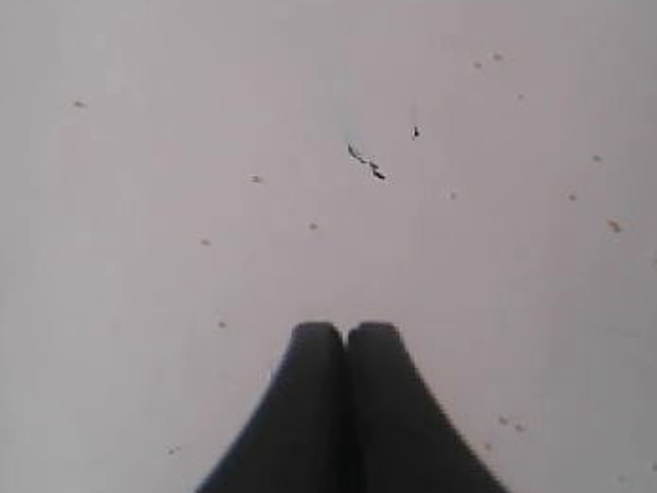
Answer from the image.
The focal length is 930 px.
Q: How far are the surface at (175,184) and the surface at (141,107) from each other in meters? Digits only.
A: 0.025
Q: What's the range from the camera to the surface at (646,412) in meters? Digits only.
A: 0.270
Q: Quick one: depth of the surface at (637,162) in meters? Digits only.
A: 0.261
Q: Distance of the surface at (603,158) from the lens in meters? Digits only.
A: 0.261
Q: What's the camera depth reading for the surface at (620,179) in meters? Digits only.
A: 0.262
Q: Distance between the surface at (620,179) and the surface at (603,158) please
Give it in meters. Digits only.
A: 0.007
Q: Camera distance of the surface at (175,184) in meters? Digits only.
A: 0.271
